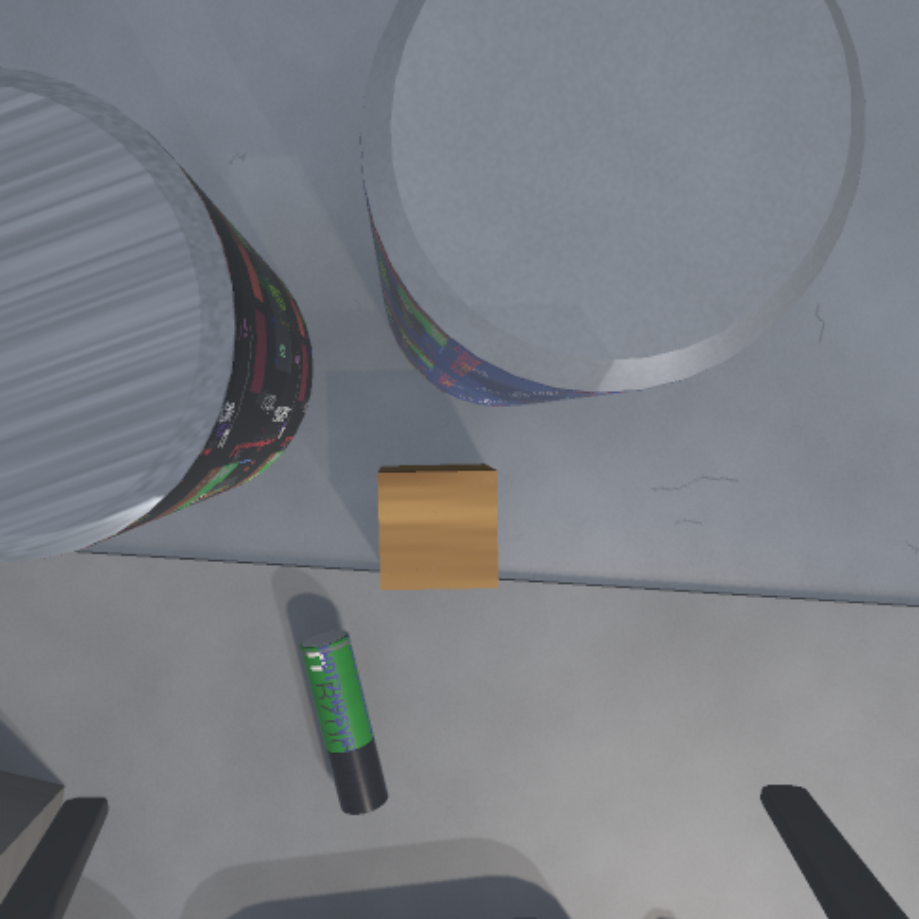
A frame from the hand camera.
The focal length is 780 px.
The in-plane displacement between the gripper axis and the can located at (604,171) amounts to 2.0cm to the right and 9.6cm up.
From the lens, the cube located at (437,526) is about 19.7cm away.
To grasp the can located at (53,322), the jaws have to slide left.
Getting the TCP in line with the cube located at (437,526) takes 0.5cm to the right and 1.4cm up.
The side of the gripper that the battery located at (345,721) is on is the left.
